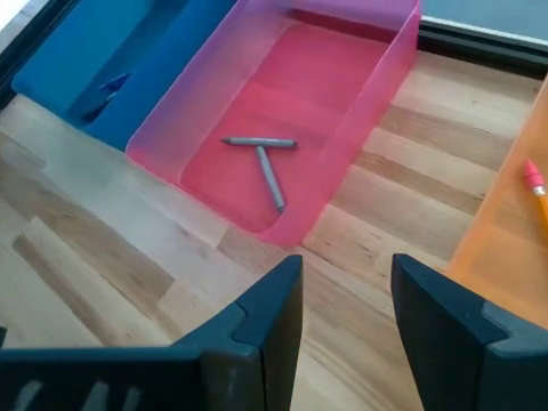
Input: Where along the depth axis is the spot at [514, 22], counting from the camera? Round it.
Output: 33 cm
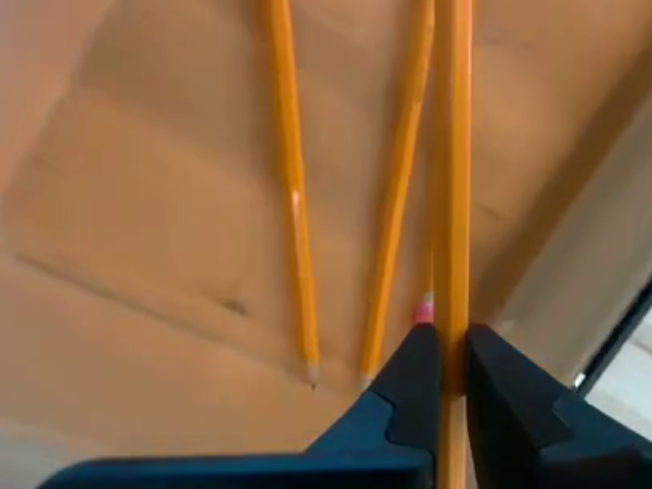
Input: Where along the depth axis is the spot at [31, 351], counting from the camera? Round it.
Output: 19 cm
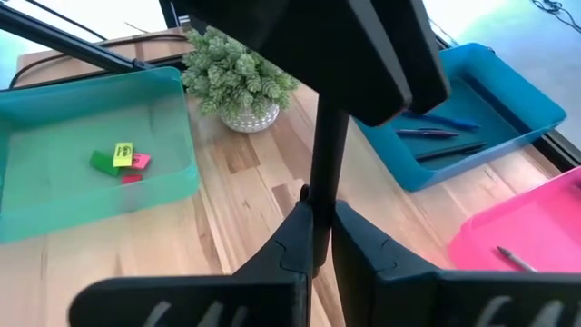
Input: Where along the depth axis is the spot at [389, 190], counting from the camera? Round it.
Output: 40 cm
